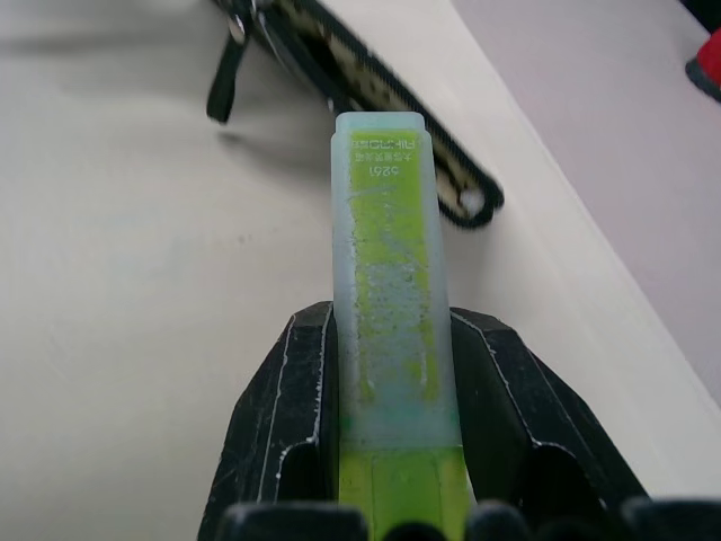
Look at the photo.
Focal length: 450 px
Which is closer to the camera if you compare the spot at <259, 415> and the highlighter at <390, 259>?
Between the spot at <259, 415> and the highlighter at <390, 259>, the one closer to the camera is the spot at <259, 415>.
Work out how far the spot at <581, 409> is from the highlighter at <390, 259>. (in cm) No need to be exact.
Measured point to point, the spot at <581, 409> and the highlighter at <390, 259> are 5 centimetres apart.
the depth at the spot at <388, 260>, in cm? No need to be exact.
The distance from the camera to the spot at <388, 260> is 9 centimetres.
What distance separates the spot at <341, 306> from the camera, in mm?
From where the picture was taken, the spot at <341, 306> is about 89 millimetres away.
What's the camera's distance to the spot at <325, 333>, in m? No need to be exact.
From where the picture was taken, the spot at <325, 333> is about 0.08 metres away.
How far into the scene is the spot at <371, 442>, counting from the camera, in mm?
The depth of the spot at <371, 442> is 78 millimetres.
